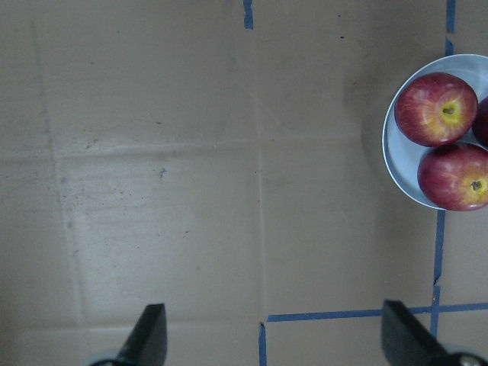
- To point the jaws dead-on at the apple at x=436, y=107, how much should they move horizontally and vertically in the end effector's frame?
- right: 18.0 centimetres and up: 11.5 centimetres
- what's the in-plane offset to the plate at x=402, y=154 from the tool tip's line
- right: 17.7 centimetres and up: 6.5 centimetres
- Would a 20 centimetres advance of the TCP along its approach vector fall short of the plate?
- yes
